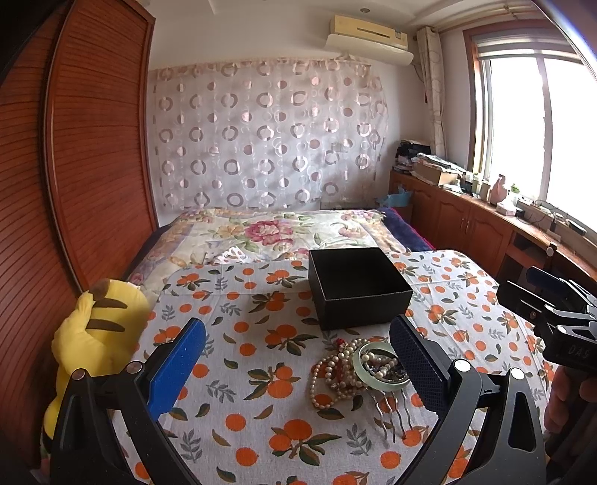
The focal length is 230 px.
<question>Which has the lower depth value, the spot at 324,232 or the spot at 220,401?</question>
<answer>spot at 220,401</answer>
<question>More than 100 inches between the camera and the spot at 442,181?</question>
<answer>No.</answer>
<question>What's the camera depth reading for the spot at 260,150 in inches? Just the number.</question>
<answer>76.7</answer>
